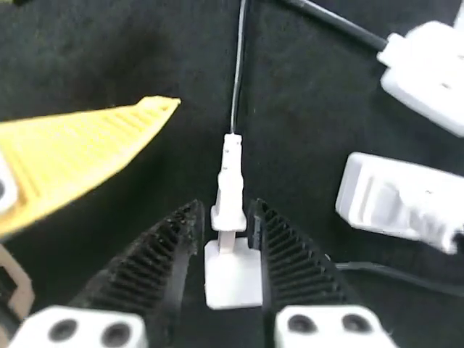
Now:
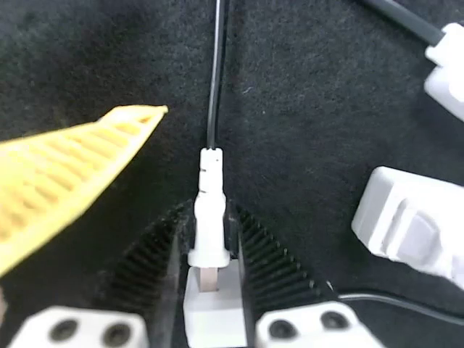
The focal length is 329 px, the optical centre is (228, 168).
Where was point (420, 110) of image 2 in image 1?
[378, 103]
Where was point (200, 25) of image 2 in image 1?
[200, 46]
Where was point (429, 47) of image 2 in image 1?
[378, 53]
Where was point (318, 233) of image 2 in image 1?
[307, 211]
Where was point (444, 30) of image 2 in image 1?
[387, 38]
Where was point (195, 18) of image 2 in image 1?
[196, 40]
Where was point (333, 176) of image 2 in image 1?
[315, 161]
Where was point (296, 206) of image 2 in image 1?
[287, 188]
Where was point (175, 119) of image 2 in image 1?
[184, 117]
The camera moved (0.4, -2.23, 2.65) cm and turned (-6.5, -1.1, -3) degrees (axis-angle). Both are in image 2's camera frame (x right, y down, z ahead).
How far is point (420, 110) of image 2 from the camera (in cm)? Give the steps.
In image 1: (378, 103)
Lens distortion: small
Corrected for the turn = (378, 103) rotated by (6.5, 1.1, 3) degrees = (394, 71)
Parallax in y = 71 − 110 = -39 px
Pixels from centre = 71 − 168 = -97 px
Depth = (focal length × move down − pixels from centre × move ahead) ÷ parallax = (329 × (-2.23) − (-97) × 2.65) ÷ (-39) = (-733.67 − (-257.05)) ÷ (-39) = -476.62 ÷ (-39) = 12.2 cm
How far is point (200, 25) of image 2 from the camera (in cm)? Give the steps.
In image 1: (200, 46)
Lens distortion: small
Corrected for the turn = (200, 46) rotated by (6.5, 1.1, 3) degrees = (213, 0)
Parallax in y = 0 − 25 = -25 px
Pixels from centre = 0 − 168 = -168 px
Depth = (focal length × move down − pixels from centre × move ahead) ÷ parallax = (329 × (-2.23) − (-168) × 2.65) ÷ (-25) = (-733.67 − (-445.2)) ÷ (-25) = -288.47 ÷ (-25) = 11.5 cm
